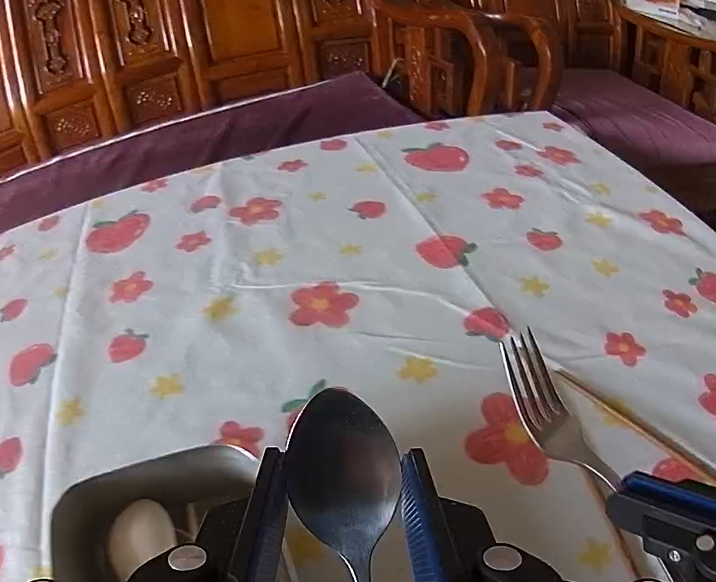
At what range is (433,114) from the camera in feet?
3.20

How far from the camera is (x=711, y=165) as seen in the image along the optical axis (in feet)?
3.06

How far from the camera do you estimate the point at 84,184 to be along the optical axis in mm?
885

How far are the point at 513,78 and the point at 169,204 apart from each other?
2.263 feet

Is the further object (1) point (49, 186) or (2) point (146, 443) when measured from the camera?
(1) point (49, 186)

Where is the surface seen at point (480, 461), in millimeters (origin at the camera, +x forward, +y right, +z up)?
(285, 75, -103)

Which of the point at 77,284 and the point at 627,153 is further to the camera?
the point at 627,153

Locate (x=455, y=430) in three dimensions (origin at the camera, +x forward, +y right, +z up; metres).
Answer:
(0.304, 0.062, -0.088)

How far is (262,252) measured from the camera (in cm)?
45.8

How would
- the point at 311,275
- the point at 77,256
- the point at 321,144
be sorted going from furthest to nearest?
the point at 321,144 > the point at 77,256 > the point at 311,275

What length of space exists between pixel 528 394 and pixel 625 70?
61.20 inches

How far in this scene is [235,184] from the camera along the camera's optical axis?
0.57 metres

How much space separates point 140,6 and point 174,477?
1.18 meters

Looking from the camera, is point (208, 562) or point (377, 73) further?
point (377, 73)

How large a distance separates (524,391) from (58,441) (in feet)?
1.03

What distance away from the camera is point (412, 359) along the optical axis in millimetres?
350

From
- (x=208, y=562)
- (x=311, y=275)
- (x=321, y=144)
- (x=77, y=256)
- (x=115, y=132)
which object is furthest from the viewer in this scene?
(x=115, y=132)

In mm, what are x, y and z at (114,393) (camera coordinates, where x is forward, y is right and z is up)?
(339, -184, -74)

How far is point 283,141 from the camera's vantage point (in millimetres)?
914

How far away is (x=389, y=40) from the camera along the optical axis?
3.666ft

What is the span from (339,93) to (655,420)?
39.23 inches

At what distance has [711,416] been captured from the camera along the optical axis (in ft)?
0.95

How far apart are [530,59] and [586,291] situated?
0.68 m
